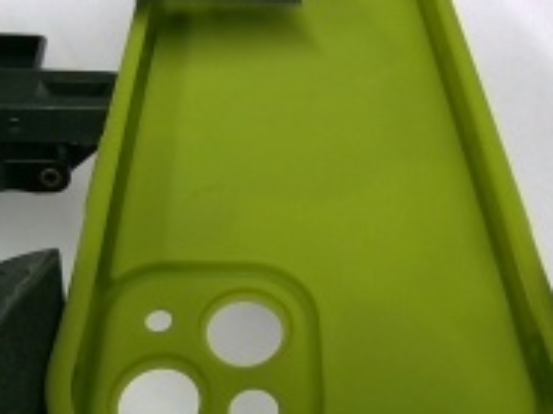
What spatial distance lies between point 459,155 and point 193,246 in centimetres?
5.7

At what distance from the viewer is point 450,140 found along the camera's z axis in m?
0.130

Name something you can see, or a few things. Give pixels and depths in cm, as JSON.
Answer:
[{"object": "case", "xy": [323, 187], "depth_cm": 11.4}]

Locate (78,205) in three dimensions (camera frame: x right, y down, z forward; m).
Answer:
(-0.082, 0.000, 0.262)

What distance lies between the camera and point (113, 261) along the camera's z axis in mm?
95

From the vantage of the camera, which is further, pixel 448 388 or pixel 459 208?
pixel 459 208

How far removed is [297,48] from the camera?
0.506 ft

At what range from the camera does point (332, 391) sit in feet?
0.284

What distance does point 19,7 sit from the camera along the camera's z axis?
0.287m

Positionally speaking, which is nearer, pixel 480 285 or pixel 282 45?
pixel 480 285

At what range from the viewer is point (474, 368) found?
0.296ft

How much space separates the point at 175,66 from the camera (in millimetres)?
142

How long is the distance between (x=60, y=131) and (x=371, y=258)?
0.091 metres

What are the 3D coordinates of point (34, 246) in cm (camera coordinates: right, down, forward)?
(-9.9, 1.6, 25.8)

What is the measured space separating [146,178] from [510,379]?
0.065 metres

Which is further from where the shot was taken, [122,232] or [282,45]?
[282,45]

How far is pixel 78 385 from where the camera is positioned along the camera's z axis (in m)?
0.081
